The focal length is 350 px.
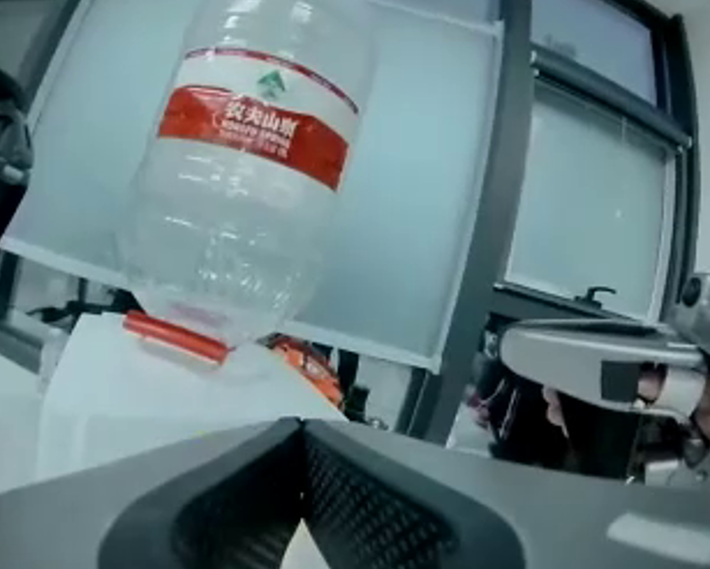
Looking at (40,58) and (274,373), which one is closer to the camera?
(274,373)

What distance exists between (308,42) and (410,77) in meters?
0.919

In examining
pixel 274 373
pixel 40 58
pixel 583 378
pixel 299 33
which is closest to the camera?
pixel 583 378

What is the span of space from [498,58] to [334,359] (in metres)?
1.182

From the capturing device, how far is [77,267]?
93.4cm

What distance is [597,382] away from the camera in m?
0.135

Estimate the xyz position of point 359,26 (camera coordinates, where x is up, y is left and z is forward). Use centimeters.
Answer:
(28.1, -1.3, 32.7)

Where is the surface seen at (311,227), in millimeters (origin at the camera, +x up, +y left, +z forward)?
(57, 43, 344)

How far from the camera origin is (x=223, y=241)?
0.293m

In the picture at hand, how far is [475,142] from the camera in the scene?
1097mm

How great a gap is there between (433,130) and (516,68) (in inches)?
15.35

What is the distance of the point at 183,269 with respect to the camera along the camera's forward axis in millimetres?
289

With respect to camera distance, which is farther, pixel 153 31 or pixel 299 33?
pixel 153 31

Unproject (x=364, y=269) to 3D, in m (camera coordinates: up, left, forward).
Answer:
(0.045, -0.029, 1.062)

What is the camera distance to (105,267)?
95.6cm

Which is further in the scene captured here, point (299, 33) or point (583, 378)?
point (299, 33)

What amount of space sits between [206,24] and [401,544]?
0.416 metres

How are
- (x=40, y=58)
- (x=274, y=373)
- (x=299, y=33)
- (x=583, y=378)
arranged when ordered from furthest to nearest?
(x=40, y=58), (x=274, y=373), (x=299, y=33), (x=583, y=378)

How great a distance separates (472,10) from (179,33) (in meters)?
1.084

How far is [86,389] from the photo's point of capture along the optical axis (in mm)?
222

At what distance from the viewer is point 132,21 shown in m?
0.904

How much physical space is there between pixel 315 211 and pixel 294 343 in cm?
74.7

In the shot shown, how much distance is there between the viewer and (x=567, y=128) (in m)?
1.121
